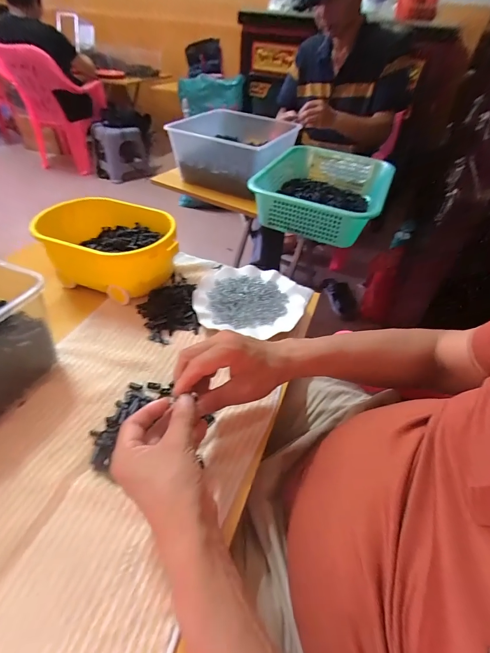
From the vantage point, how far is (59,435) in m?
0.380

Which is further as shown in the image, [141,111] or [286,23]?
[141,111]

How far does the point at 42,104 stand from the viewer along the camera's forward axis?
1934mm

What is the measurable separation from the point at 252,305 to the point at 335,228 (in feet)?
1.012

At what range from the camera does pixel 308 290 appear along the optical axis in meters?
0.608

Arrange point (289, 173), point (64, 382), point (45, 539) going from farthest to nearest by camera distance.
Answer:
point (289, 173) → point (64, 382) → point (45, 539)

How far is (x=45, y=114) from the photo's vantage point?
78.88 inches

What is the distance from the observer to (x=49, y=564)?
0.297 m

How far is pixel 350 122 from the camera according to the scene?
4.084 feet

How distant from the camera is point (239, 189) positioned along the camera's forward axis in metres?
1.012

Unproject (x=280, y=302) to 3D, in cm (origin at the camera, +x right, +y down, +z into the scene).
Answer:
(6.2, -4.3, 56.1)

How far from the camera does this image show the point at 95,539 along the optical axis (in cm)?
31.3

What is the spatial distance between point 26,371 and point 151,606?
0.933ft

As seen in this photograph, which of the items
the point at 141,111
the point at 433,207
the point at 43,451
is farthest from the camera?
the point at 141,111

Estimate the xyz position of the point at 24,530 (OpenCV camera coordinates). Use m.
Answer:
(-0.215, 0.199, 0.312)

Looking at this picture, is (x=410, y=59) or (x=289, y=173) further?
(x=410, y=59)

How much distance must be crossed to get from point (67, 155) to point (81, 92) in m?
0.543

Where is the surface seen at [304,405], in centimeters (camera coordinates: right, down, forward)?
(9.1, 12.0, 48.9)

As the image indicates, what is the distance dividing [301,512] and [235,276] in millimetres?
401

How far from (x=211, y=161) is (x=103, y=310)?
2.405ft

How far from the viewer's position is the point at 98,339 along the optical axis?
48.3 centimetres

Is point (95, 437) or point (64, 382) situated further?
point (64, 382)

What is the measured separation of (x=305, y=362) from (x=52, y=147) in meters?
2.681
